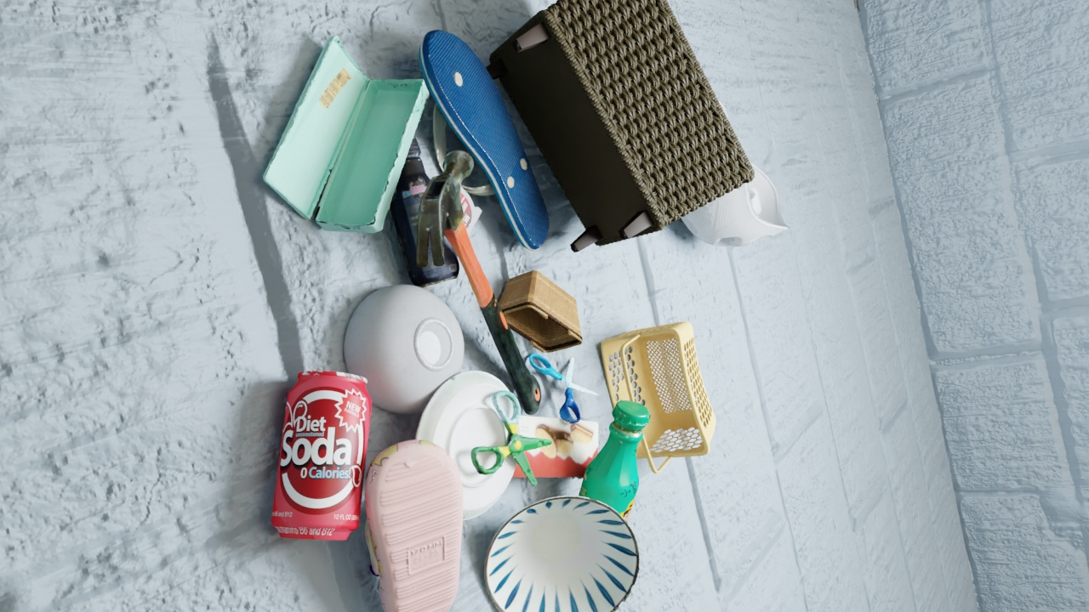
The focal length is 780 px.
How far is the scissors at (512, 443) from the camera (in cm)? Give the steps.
Opposite edges: (511, 392), (482, 474)
Real size across the line of sight ≈ 9.4 cm
Size in pixels = sqrt((511 - 482)^2 + (474 - 392)^2) = 87 px
Distance = focal length * real size / size in pixels = 780 * 9.4 / 87 = 84.3 cm
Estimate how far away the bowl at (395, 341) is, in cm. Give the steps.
Opposite edges: (403, 284), (403, 413)
Real size across the line of sight ≈ 13.3 cm
Size in pixels = 413 - 284 = 129 px
Distance = focal length * real size / size in pixels = 780 * 13.3 / 129 = 80.4 cm
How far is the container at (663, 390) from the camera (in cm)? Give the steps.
Opposite edges: (625, 332), (661, 470)
Real size across the line of sight ≈ 20.0 cm
Size in pixels = sqrt((661 - 625)^2 + (470 - 332)^2) = 143 px
Distance = focal length * real size / size in pixels = 780 * 20.0 / 143 = 109.1 cm
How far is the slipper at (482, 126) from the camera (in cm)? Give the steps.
Opposite edges: (425, 35), (547, 235)
Real size across the line of sight ≈ 28.1 cm
Size in pixels = sqrt((547 - 425)^2 + (235 - 35)^2) = 234 px
Distance = focal length * real size / size in pixels = 780 * 28.1 / 234 = 93.7 cm
